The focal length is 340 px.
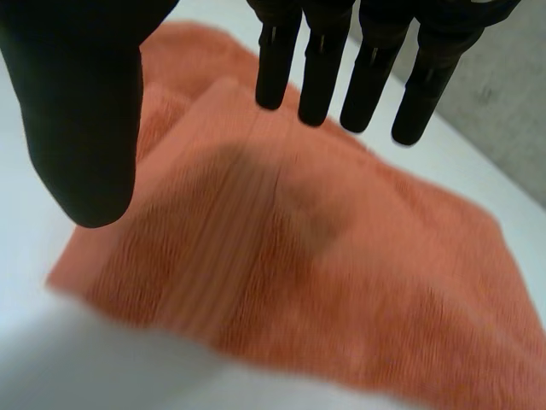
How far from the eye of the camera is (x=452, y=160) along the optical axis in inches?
20.09

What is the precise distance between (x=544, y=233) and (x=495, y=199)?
87mm

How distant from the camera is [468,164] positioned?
21.06 inches

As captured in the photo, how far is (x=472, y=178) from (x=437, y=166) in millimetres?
83

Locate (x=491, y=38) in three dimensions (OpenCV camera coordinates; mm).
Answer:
(359, -264, 539)

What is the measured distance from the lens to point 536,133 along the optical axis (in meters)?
0.541

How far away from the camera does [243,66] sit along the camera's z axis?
0.341 metres

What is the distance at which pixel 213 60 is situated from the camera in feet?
1.080

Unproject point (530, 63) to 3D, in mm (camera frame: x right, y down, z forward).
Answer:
(405, -215, 518)

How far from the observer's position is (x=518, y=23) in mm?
512

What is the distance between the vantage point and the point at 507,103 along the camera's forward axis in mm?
553

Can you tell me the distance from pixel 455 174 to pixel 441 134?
10.6 centimetres

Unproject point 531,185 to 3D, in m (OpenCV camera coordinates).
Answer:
(0.446, -0.028, 0.566)

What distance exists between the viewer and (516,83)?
0.537m

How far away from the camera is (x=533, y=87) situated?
52.5 centimetres
